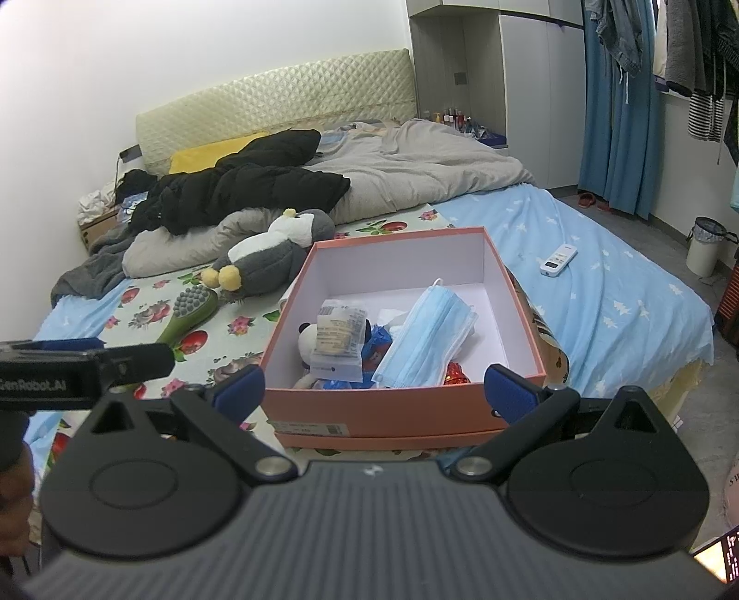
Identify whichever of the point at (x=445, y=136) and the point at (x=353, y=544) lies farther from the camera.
the point at (x=445, y=136)
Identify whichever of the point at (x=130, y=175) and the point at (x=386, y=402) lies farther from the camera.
the point at (x=130, y=175)
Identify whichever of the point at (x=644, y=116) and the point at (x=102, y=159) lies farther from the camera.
the point at (x=102, y=159)
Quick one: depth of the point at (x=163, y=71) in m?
1.55m
